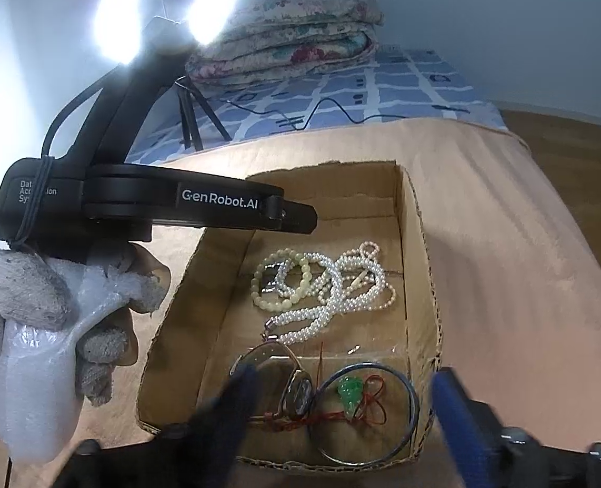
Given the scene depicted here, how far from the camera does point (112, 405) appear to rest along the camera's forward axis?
23.5 cm

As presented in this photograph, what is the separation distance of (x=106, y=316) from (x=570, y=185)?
1255 millimetres

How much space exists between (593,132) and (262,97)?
1640mm

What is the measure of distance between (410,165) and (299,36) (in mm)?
815

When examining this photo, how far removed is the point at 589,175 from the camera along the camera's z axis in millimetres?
849

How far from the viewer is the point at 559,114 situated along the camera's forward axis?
1256 mm

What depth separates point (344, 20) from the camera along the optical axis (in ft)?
2.819

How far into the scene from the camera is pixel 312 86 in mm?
892

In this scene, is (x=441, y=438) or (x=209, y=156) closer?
(x=441, y=438)

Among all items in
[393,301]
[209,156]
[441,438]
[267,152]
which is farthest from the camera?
[209,156]

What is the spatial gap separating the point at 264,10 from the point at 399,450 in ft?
3.838

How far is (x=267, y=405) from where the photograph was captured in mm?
201

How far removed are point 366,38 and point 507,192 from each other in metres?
0.862

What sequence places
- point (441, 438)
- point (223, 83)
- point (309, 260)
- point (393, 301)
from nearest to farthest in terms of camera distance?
point (441, 438) → point (393, 301) → point (309, 260) → point (223, 83)

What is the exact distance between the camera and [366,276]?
0.264 meters

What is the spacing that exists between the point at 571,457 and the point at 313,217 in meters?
0.186

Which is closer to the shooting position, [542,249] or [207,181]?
[207,181]

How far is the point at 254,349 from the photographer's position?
0.778 ft

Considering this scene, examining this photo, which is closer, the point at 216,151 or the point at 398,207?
the point at 398,207

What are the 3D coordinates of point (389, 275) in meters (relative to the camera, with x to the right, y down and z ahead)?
(0.075, 0.027, 0.268)

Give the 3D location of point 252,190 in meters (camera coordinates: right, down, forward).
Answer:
(-0.020, -0.022, 0.134)

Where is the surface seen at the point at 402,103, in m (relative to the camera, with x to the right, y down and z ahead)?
(0.211, -0.313, 0.639)

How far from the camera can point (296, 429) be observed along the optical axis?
184mm
